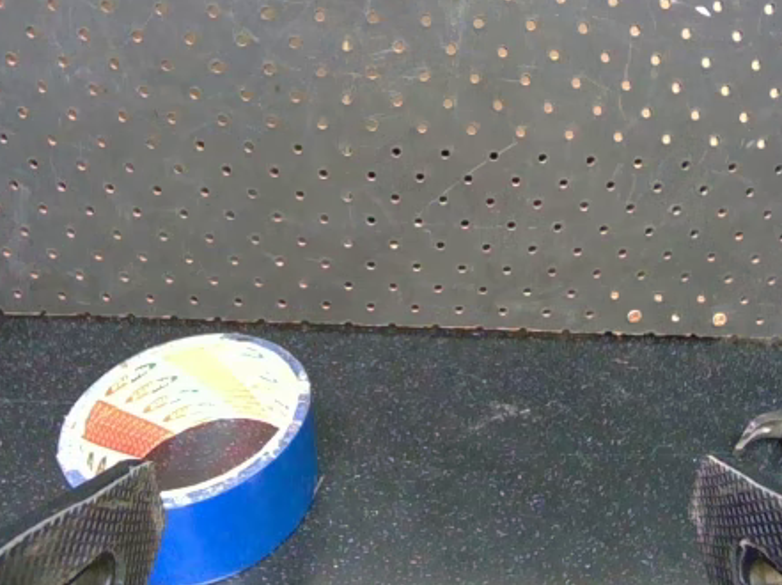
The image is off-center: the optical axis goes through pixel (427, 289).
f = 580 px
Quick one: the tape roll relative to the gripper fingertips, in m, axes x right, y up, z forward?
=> (-0.106, -0.025, 0.172)
